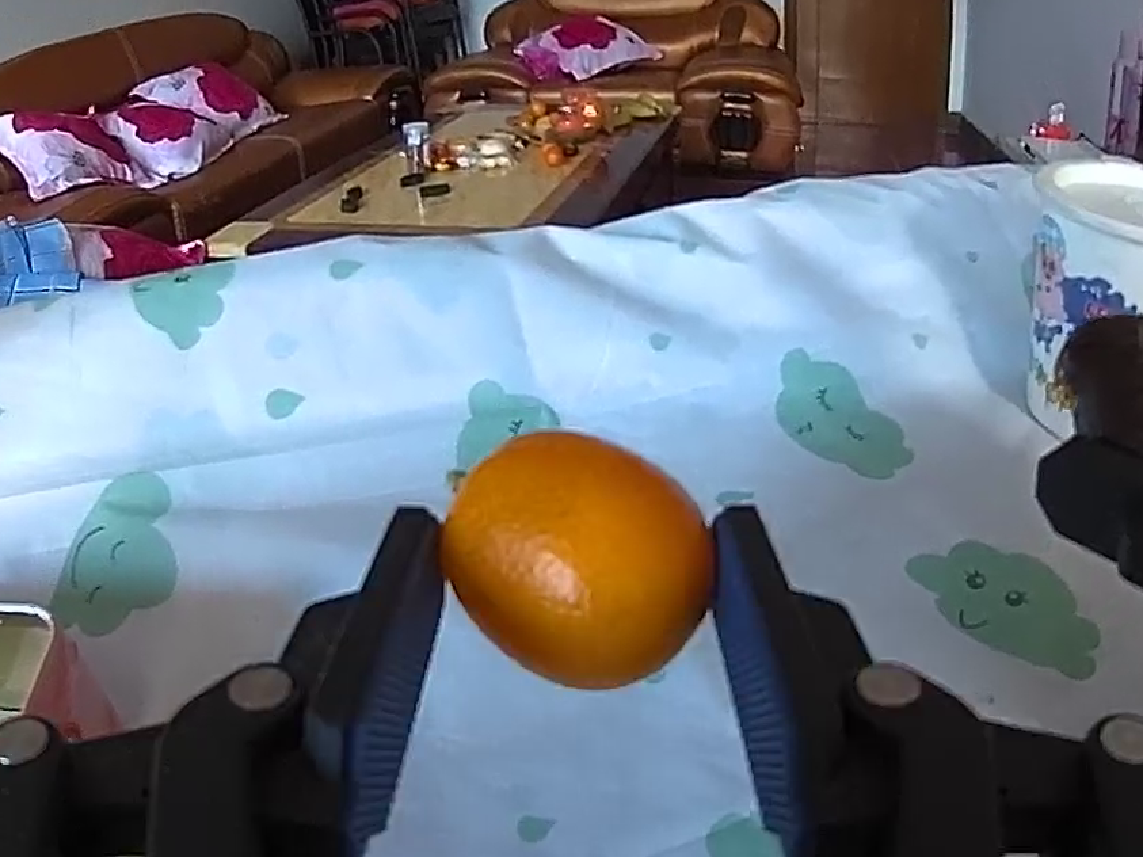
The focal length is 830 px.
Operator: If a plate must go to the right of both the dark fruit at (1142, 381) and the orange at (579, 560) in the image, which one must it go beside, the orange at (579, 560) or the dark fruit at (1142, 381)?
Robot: The dark fruit.
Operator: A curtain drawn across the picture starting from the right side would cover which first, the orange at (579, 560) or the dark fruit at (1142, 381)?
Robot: The dark fruit.
